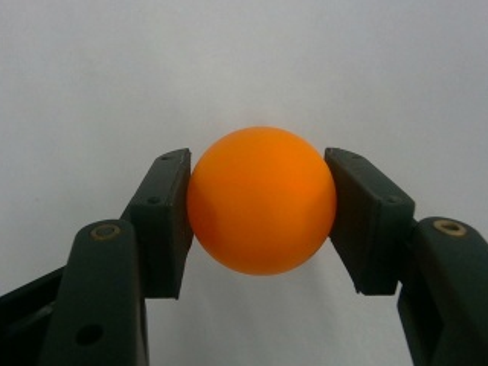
Q1. What gripper opening do I need for the smooth orange ball seen at (260, 188) (cm)? Answer in JSON.
A1. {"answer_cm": 4.2}

